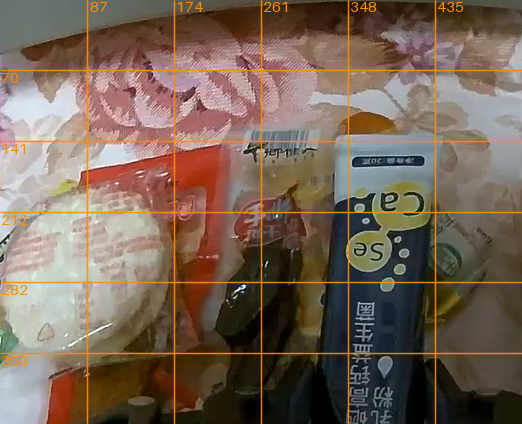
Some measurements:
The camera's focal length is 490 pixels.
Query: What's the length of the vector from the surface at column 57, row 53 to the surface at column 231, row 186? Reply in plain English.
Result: 153 millimeters
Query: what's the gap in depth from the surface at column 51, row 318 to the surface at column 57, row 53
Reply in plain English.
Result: 117 millimeters.
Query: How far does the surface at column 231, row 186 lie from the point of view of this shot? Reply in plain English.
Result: 234 millimeters, roughly.
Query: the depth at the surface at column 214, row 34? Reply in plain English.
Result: 270 millimeters or so.
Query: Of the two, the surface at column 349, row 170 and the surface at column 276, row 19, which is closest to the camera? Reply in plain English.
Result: Pretty sure it's the surface at column 349, row 170.
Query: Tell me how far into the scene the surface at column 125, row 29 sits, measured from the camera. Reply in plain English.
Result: The surface at column 125, row 29 sits about 273 millimeters away.
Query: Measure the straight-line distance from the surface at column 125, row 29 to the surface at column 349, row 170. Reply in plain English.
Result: My estimate is 194 millimeters.
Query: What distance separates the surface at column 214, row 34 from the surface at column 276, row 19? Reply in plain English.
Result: Estimated: 37 millimeters.
